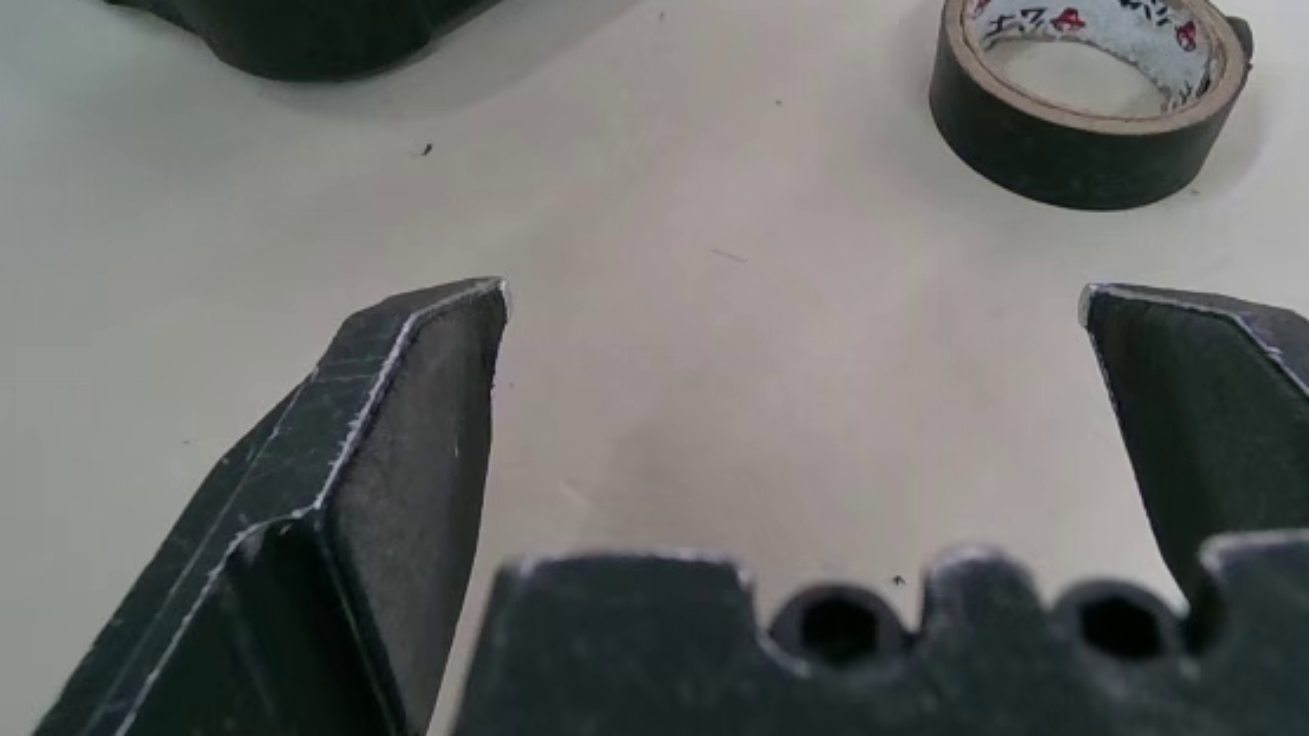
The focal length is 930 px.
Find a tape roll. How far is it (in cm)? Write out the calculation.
Pixel: (1064, 156)
Edge pixels: (944, 10), (1212, 144)
Size in pixels = sqrt((1212 - 944)^2 + (144 - 10)^2) = 300 px
Real size: about 5.1 cm
Depth = focal length * real size / size in pixels = 930 * 5.1 / 300 = 15.8 cm
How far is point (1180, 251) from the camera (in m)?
0.154
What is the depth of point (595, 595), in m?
0.053
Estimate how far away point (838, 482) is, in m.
0.129
